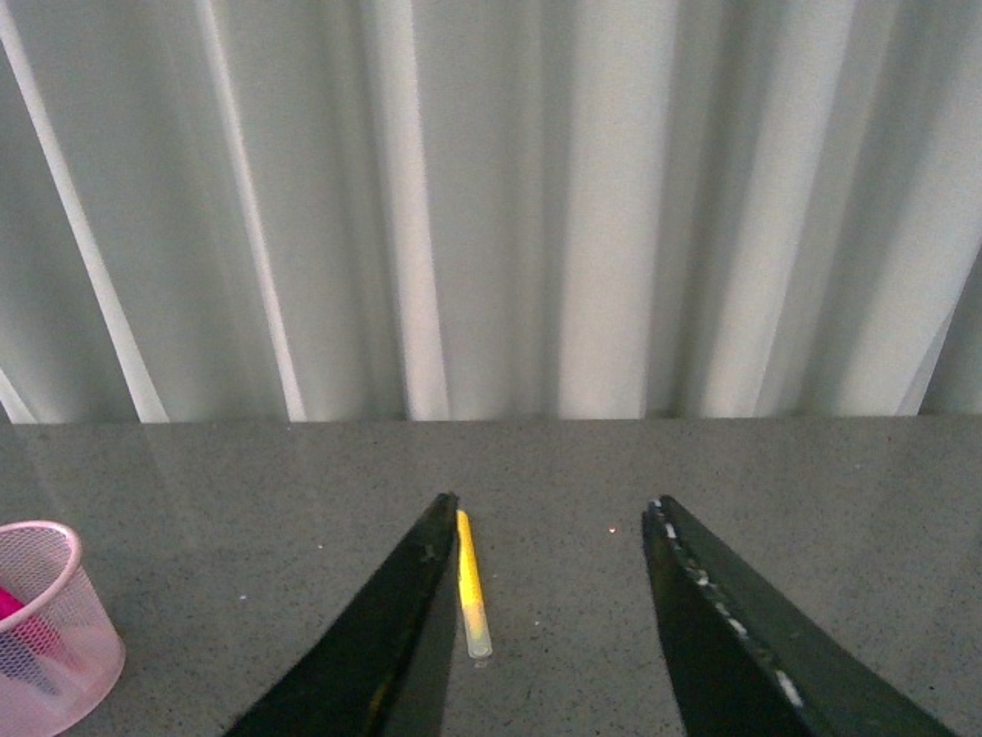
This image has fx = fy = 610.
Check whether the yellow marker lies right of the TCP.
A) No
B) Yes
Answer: A
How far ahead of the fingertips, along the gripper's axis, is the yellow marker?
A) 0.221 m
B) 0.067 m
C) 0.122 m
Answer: A
